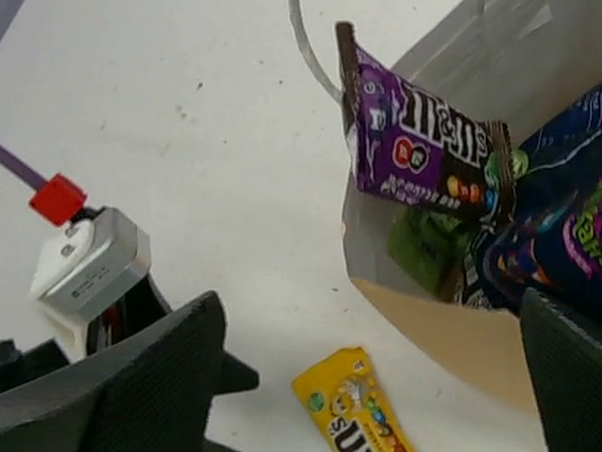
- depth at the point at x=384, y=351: 462 mm
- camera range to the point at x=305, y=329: 493 mm
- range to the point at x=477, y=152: 253 mm
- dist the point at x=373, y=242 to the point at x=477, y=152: 68 mm
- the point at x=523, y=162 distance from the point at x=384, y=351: 230 mm
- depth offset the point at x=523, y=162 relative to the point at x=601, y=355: 190 mm
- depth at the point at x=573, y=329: 104 mm
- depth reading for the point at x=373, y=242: 232 mm
